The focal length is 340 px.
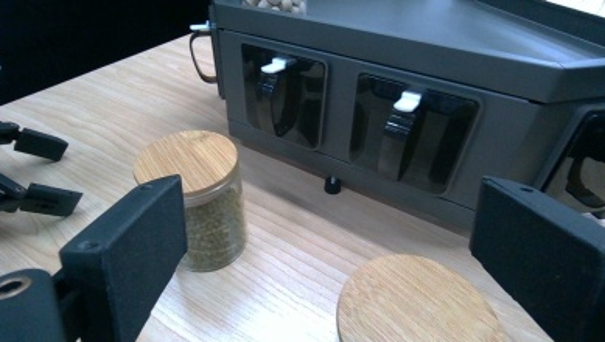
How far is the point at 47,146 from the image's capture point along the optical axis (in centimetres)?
33.8

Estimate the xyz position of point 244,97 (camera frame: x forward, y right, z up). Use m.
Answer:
(0.316, -0.054, 0.069)

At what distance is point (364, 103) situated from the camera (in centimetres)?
24.8

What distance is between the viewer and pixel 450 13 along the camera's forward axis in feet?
1.141

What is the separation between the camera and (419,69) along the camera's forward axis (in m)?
0.219

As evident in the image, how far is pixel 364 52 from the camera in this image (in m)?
0.233

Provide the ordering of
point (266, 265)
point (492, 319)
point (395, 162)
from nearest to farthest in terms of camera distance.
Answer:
point (492, 319) < point (395, 162) < point (266, 265)

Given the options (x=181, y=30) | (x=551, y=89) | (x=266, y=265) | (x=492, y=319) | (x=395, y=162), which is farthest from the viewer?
(x=181, y=30)

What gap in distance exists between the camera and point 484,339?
0.134 m

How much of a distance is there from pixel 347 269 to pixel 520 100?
16.1 cm

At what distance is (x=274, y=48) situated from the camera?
10.57 inches

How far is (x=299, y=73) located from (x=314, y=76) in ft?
0.047

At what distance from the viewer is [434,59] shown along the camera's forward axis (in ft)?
0.693

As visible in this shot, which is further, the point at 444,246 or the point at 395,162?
the point at 444,246

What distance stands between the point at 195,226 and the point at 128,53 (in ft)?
4.217

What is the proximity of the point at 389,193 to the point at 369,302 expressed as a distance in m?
0.152

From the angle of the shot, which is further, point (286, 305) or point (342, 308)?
point (286, 305)

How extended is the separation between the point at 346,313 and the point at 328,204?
0.562 feet

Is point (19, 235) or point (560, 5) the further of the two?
point (560, 5)

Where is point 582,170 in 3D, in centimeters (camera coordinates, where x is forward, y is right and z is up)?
(22.7, 18.8, 0.0)

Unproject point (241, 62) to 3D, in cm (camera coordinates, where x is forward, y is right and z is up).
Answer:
(29.8, -5.4, 9.6)

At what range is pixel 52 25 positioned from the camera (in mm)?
1032

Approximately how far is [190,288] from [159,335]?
0.036 metres
